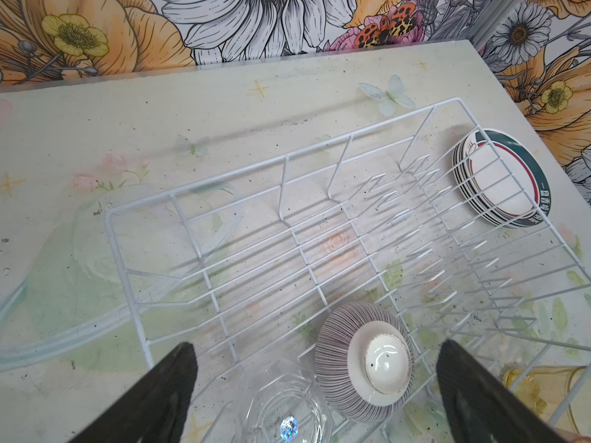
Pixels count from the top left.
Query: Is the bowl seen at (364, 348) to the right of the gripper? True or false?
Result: true
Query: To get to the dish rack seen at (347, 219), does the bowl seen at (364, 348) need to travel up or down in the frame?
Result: up
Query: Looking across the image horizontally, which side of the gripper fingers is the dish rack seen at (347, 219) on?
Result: right
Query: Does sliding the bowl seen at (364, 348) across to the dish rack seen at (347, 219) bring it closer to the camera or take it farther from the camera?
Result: farther
